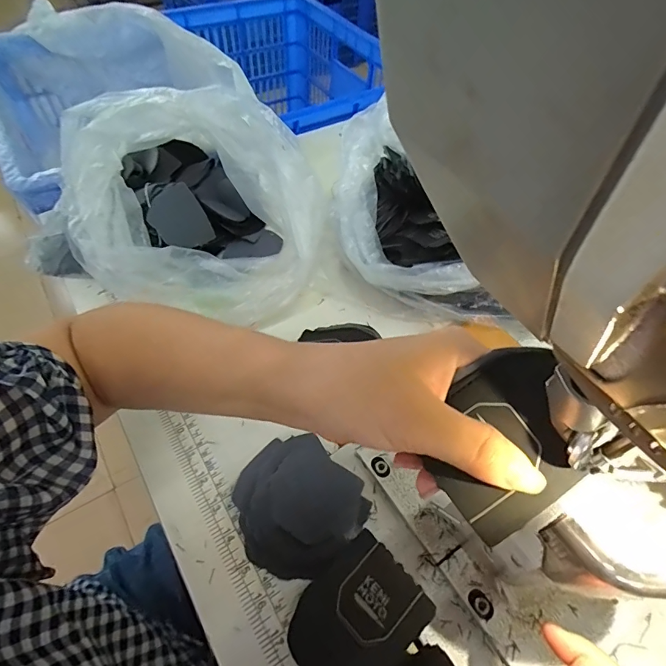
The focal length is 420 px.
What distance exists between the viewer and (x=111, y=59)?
73.3cm

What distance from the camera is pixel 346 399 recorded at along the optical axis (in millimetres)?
175

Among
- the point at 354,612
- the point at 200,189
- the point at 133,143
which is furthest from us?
the point at 200,189

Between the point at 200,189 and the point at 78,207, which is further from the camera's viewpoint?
the point at 200,189

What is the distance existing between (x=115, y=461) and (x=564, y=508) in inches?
42.49

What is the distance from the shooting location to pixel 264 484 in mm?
330

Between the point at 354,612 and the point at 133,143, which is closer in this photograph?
the point at 354,612

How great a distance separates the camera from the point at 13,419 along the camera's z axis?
0.233 meters

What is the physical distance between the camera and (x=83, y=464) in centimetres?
26.0

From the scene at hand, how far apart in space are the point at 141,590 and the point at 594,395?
462mm

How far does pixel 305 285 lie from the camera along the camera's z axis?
0.453 metres

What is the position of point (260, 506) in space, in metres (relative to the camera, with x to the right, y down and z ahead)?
(-0.055, 0.132, 0.322)

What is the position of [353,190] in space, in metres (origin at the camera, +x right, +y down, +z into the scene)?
(0.020, -0.141, 0.419)

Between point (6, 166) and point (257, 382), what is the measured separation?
50.9 centimetres

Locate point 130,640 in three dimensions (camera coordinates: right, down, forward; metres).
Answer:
(-0.139, 0.212, 0.293)

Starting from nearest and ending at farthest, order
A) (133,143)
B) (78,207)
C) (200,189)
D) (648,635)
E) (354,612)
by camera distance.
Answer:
(354,612)
(648,635)
(78,207)
(133,143)
(200,189)

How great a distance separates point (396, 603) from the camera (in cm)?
24.1

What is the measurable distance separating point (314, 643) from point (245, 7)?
3.575 feet

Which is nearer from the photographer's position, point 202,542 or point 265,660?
point 265,660

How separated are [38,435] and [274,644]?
20.3 cm

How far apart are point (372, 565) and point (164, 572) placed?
11.08 inches

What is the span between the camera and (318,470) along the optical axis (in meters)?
0.336

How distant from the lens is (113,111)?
41.3cm
